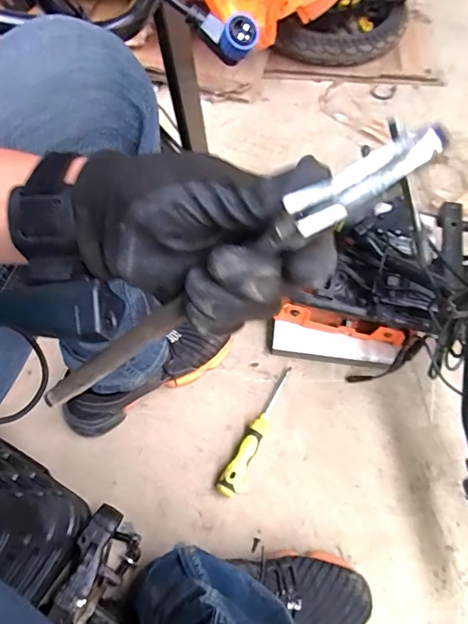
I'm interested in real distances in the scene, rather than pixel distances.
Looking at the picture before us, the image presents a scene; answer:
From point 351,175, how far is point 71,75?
202mm

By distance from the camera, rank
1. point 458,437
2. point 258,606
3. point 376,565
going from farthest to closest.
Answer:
point 458,437
point 376,565
point 258,606

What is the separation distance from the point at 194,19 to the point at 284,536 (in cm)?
58.8

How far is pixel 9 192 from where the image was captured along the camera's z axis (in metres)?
0.23

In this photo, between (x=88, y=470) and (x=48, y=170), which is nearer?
(x=48, y=170)

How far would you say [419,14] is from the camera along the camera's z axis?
1.09m

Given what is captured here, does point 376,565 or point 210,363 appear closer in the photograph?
point 376,565

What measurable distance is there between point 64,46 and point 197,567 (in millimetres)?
464

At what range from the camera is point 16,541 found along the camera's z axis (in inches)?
17.03

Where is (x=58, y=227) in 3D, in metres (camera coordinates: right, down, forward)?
(-0.091, -0.044, 0.230)

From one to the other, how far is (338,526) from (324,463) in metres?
0.08

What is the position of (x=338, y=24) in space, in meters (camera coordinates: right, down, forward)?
(0.238, -0.653, 1.001)

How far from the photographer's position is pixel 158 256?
0.23 m

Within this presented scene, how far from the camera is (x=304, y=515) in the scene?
587 millimetres

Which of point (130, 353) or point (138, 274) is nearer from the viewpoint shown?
point (138, 274)

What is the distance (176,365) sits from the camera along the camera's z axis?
61.2cm

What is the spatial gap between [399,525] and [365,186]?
54.5 cm

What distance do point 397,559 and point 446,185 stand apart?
69.4 centimetres

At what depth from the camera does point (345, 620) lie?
48.7 centimetres

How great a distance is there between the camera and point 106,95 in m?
0.30

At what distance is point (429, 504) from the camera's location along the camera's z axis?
23.41 inches

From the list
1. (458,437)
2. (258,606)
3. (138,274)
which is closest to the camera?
(138,274)

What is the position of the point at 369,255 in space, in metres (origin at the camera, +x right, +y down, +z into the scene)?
(0.201, -0.083, 0.652)
